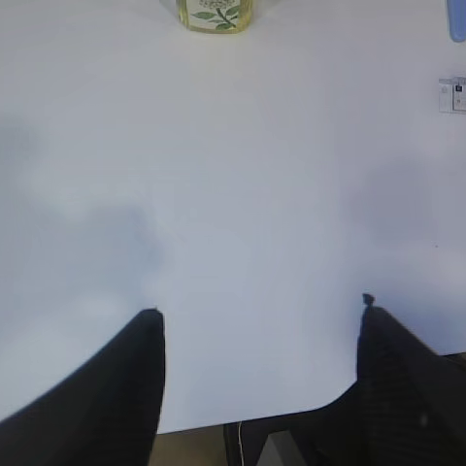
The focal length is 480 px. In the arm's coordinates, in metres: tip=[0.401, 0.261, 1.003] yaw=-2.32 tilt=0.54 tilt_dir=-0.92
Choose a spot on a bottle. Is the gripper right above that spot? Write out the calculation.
Bottle: pixel (216, 16)
Spot straight below the gripper: (224, 313)
Error right in the image ≈ -0.010 m
Error up in the image ≈ 0.225 m
Image right, in the arm's axes = (cos(yaw), sin(yaw)) = (cos(-2.32), sin(-2.32)) = (-0.681, -0.732)
Image up, in the arm's axes = (-sin(yaw), cos(yaw)) = (0.732, -0.681)
Move = error right * image right + error up * image up = -0.010 * (-0.681, -0.732) + 0.225 * (0.732, -0.681) = (0.172, -0.146) m
New position = tip + move = (0.401, 0.261) + (0.172, -0.146) = (0.573, 0.115) m
Length of the move = sqrt(0.172^2 + (-0.146)^2) = 0.226 m
Lined up (within 0.02 m)? 0.226 >= 0.02, so no
